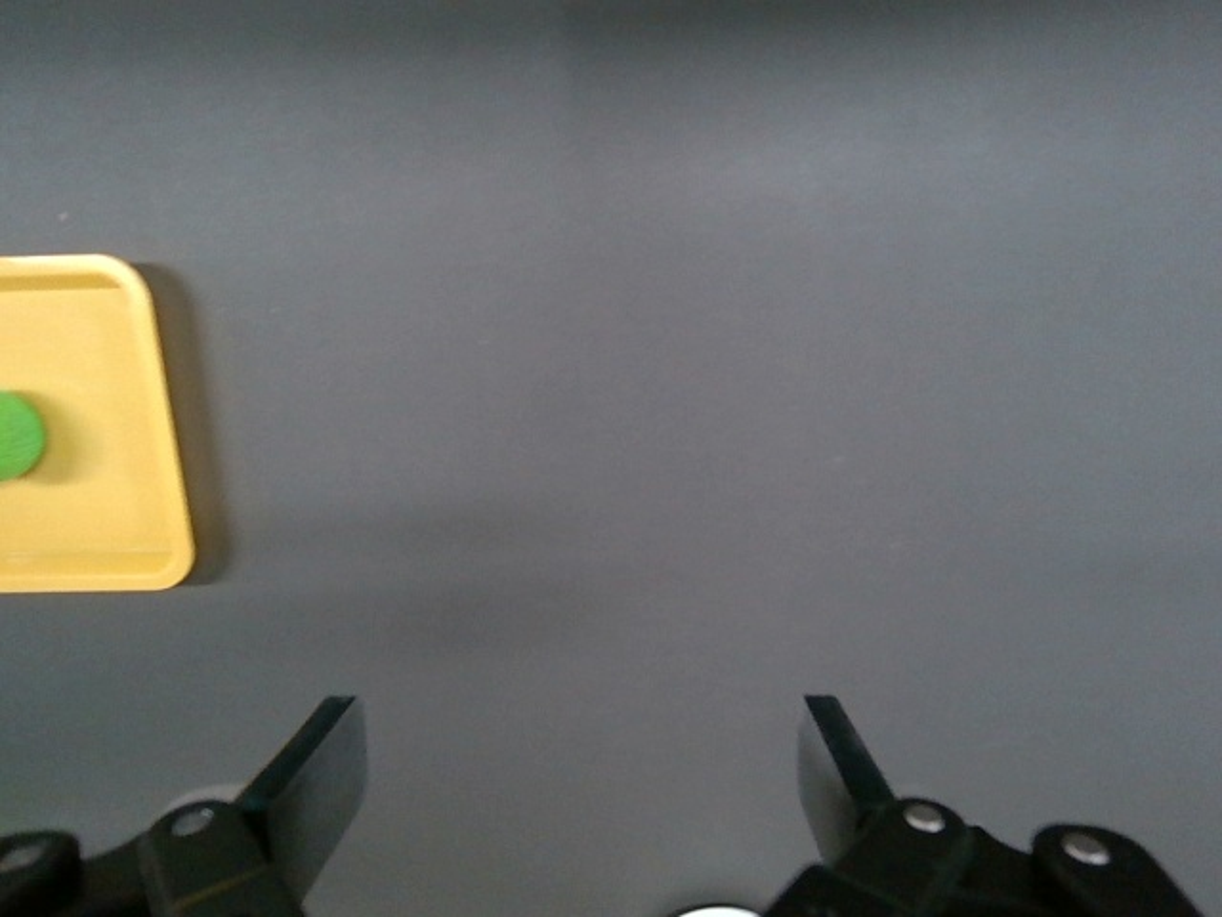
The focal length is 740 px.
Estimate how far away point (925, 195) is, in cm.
53.7
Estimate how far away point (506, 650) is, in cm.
63.0
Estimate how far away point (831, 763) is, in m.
0.123
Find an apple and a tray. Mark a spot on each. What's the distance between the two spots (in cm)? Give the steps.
Apple: pixel (18, 432), depth ≈ 57.2 cm
Tray: pixel (96, 516), depth ≈ 61.4 cm
Difference in the image plane ≈ 7.6 cm
Depth difference = 61.4 − 57.2 = 4.2 cm
Straight-line distance = √(difference in the image plane² + depth difference²) = √(7.6² + 4.2²) = 8.7 cm
